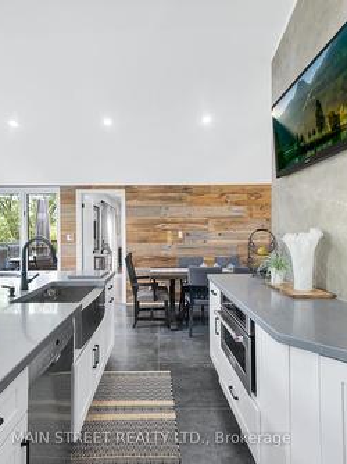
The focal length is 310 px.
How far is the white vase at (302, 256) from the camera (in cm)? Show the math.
Opposite edges: (309, 228), (309, 292)
Actual size ≈ 38.0 cm
Apparent size = 292 − 228 = 64 px
Depth = focal length × actual size / apparent size = 310 × 38.0 / 64 = 184.1 cm
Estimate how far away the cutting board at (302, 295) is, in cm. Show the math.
Opposite edges: (269, 285), (335, 297)
Actual size ≈ 38.2 cm
Apparent size = √((335 − 269)² + (297 − 285)²) = 67 px
Depth = focal length × actual size / apparent size = 310 × 38.2 / 67 = 176.7 cm
